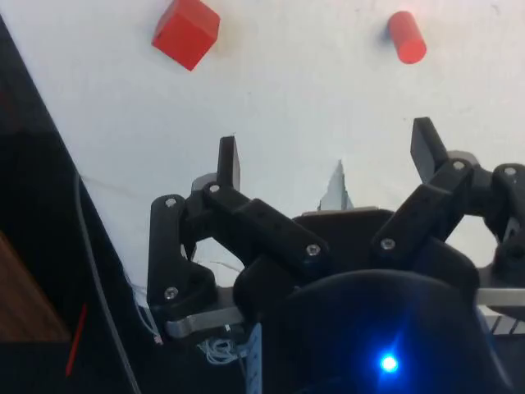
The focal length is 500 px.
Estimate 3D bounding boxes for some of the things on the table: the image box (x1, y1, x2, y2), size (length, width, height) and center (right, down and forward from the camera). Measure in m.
red cylinder: [388, 11, 427, 64], [0.030, 0.027, 0.060], [0.151, -0.170, 0.530] m

